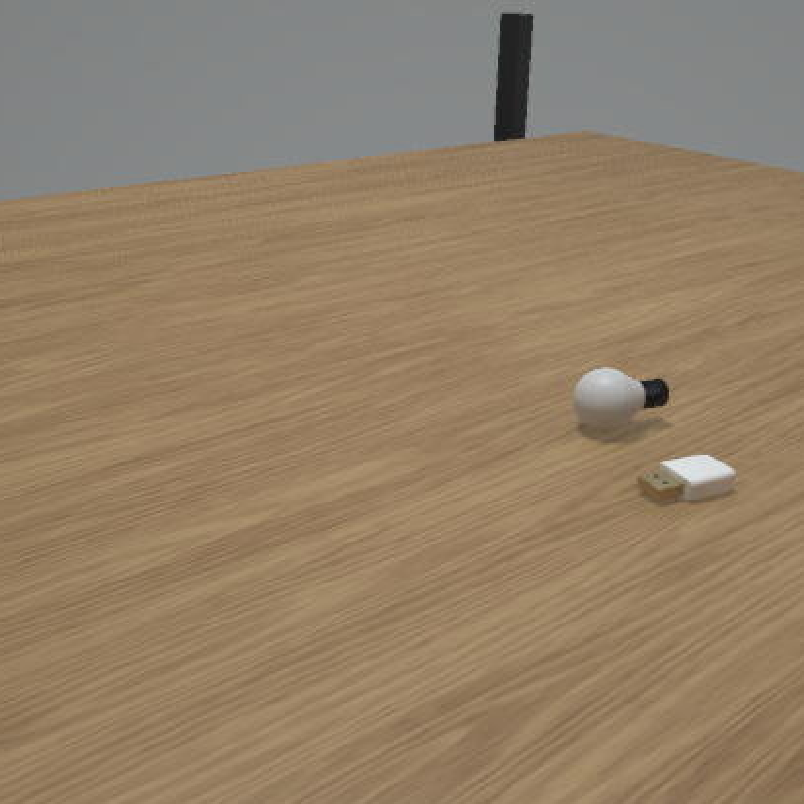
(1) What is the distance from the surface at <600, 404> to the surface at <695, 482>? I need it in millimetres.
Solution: 58
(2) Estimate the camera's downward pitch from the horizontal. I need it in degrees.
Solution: 23
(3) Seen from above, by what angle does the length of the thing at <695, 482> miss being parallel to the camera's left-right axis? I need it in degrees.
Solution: 26
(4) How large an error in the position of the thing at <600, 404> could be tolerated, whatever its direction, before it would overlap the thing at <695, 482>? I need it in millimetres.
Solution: 35
